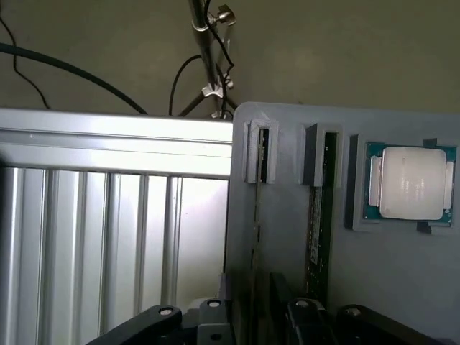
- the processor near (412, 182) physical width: 5.2 centimetres
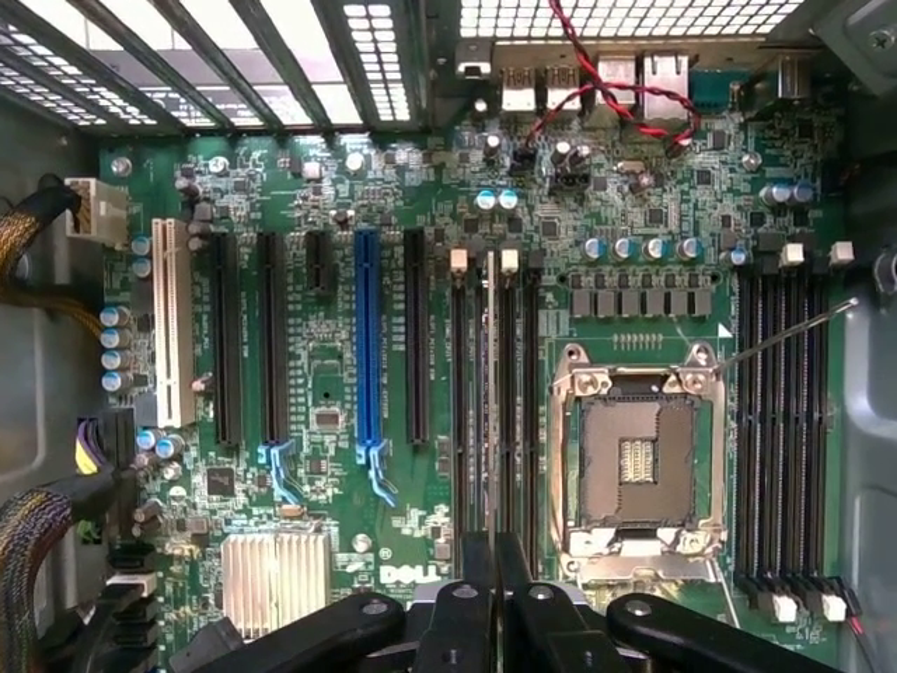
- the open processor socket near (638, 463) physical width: 7.8 centimetres
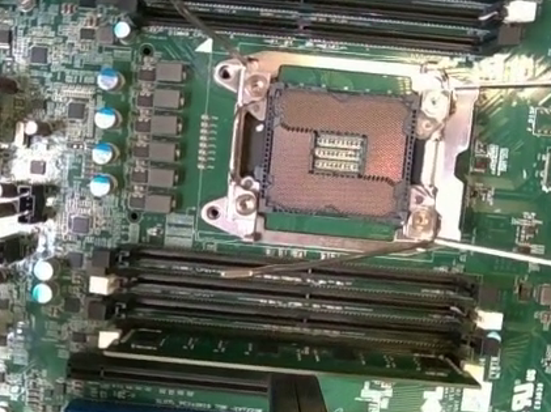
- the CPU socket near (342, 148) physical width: 5.8 centimetres
